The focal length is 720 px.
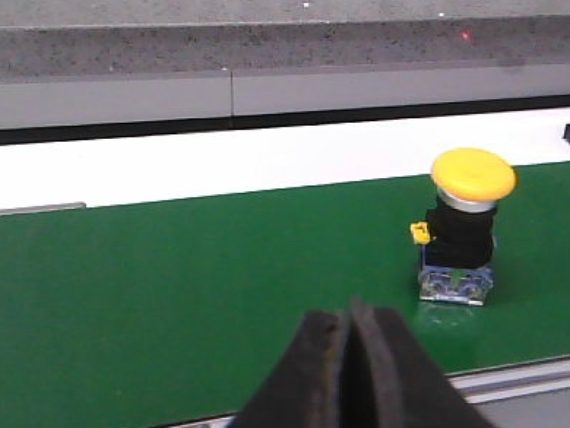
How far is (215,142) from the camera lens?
0.597 metres

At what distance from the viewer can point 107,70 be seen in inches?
22.13

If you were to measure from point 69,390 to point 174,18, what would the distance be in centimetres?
33.0

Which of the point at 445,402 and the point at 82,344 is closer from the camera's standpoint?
the point at 445,402

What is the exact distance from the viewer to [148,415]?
0.307 m

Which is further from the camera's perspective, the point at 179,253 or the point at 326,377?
the point at 179,253

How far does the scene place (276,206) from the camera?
422 millimetres

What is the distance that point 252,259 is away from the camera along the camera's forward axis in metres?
0.385

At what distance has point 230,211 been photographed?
417 mm

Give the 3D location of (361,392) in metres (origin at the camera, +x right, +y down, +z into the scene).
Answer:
(0.010, 0.024, 0.097)

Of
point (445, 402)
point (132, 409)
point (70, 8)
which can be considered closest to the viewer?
point (445, 402)

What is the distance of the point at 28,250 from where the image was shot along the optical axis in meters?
0.388

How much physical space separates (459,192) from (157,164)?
0.306m

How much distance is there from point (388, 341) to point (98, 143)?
523 millimetres

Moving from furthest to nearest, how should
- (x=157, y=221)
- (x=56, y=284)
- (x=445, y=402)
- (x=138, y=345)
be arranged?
(x=157, y=221), (x=56, y=284), (x=138, y=345), (x=445, y=402)

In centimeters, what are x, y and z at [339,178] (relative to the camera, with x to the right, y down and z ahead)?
(4.3, -2.7, 56.1)

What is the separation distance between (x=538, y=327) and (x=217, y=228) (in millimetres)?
178

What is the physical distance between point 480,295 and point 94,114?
0.367 m

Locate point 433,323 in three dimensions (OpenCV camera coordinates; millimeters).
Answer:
(73, 54, 349)

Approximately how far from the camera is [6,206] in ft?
1.713

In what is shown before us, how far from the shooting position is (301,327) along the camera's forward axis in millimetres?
103

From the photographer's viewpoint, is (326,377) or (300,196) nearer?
(326,377)
